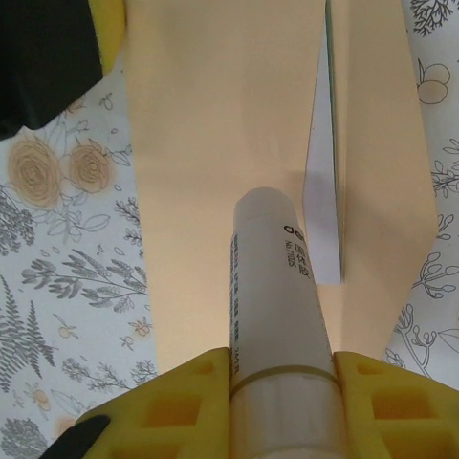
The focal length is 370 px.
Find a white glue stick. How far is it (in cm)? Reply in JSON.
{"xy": [286, 405], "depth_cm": 6.9}
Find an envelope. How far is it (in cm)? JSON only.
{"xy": [220, 71], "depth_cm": 16.7}
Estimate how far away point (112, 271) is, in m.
0.218
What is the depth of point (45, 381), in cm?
26.3
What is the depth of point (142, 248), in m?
0.207
